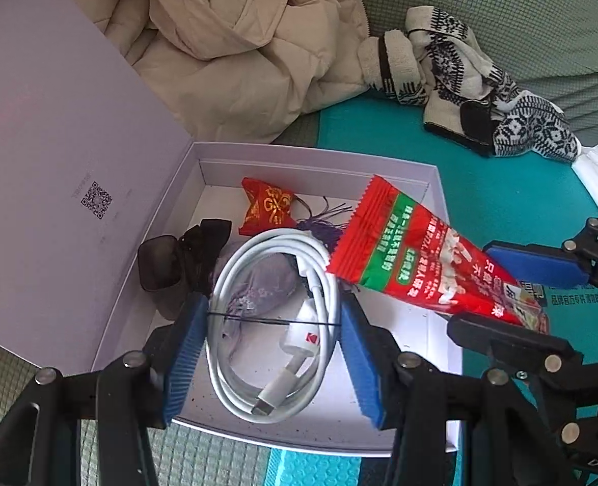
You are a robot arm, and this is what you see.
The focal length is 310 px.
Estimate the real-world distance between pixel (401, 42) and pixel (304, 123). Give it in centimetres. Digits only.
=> 19.9
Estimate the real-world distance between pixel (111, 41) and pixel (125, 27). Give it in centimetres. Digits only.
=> 2.7
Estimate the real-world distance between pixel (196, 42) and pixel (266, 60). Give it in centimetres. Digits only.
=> 9.9
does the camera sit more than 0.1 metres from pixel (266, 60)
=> Yes.
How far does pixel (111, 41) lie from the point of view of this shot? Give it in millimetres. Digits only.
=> 229
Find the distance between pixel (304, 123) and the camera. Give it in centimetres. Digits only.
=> 42.7
